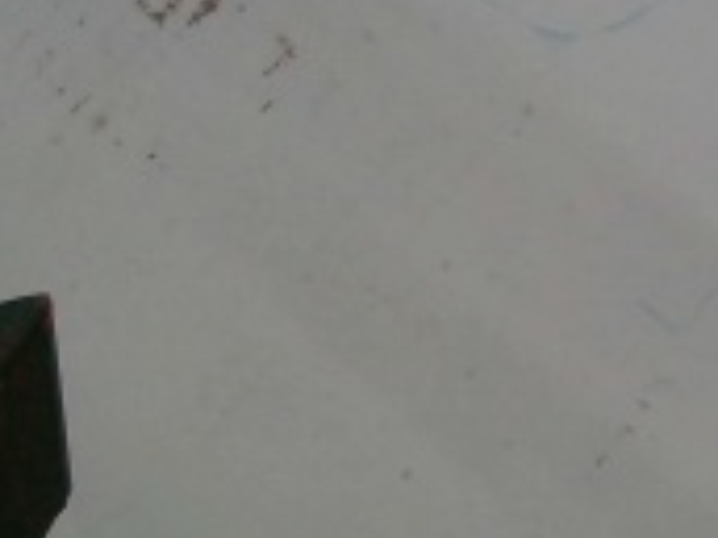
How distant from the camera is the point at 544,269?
0.301 meters

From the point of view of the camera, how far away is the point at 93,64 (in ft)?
1.103

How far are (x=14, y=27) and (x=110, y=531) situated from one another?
0.622 feet

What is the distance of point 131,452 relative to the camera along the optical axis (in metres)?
0.299

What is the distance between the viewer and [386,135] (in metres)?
0.319

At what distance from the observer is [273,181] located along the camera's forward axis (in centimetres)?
31.8

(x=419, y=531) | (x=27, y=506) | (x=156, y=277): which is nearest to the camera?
(x=27, y=506)

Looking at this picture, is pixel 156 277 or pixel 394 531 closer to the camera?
pixel 394 531

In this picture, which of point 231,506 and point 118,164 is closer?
point 231,506

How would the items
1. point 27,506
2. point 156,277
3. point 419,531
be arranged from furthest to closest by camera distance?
point 156,277
point 419,531
point 27,506

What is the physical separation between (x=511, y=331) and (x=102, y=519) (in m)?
0.146

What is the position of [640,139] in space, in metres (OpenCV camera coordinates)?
(0.096, -0.044, 0.310)

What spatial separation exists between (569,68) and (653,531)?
158mm

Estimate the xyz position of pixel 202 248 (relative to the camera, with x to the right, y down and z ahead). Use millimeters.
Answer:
(-54, -7, 315)

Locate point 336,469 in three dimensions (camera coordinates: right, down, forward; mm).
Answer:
(-7, 65, 291)

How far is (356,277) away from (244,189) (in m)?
0.051

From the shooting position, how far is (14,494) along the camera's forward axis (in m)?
0.086

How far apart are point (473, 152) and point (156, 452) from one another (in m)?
0.147

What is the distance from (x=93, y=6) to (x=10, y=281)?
0.108 metres

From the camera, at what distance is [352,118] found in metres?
0.321

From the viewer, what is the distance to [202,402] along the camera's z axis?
30.1cm

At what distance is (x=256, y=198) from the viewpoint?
317 millimetres
